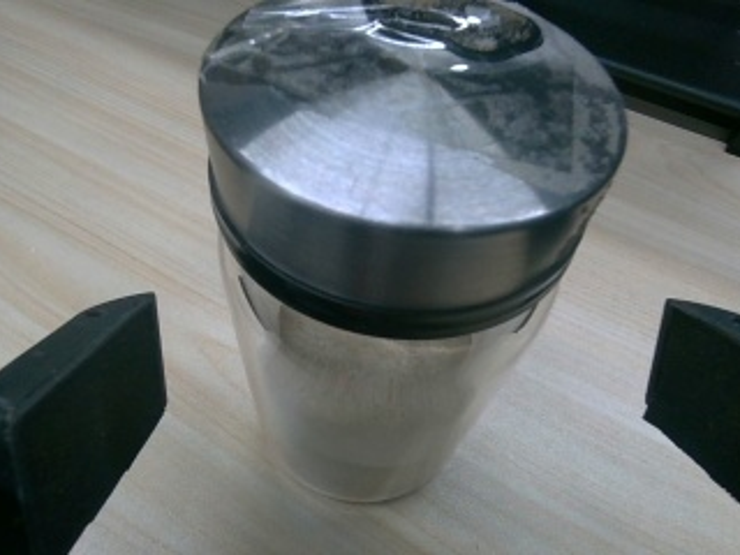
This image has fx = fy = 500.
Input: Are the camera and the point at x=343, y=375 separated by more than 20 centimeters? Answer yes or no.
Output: no
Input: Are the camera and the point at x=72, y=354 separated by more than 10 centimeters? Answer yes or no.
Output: no
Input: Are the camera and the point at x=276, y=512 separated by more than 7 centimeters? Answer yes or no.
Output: yes
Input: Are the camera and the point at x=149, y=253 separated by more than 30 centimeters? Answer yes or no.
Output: no
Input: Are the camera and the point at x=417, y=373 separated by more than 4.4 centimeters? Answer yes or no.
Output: yes
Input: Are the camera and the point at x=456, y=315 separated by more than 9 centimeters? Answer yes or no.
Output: no
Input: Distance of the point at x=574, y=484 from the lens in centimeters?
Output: 14.4 centimeters
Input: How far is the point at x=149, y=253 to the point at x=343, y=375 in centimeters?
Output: 12.9 centimeters
